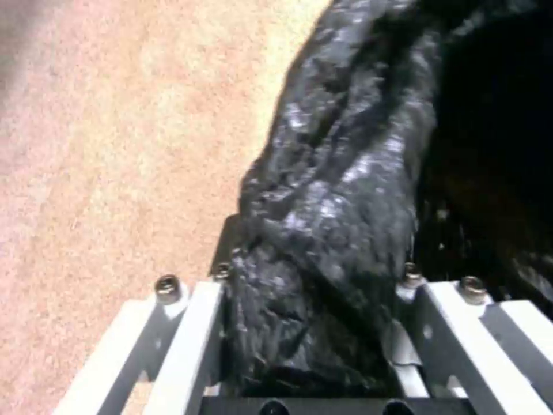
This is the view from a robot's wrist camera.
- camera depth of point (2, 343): 29.8 cm
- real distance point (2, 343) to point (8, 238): 9.1 cm
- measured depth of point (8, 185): 34.3 cm
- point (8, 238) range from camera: 32.9 cm
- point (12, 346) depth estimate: 30.5 cm
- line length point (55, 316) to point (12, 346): 4.1 cm
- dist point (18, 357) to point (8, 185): 15.6 cm
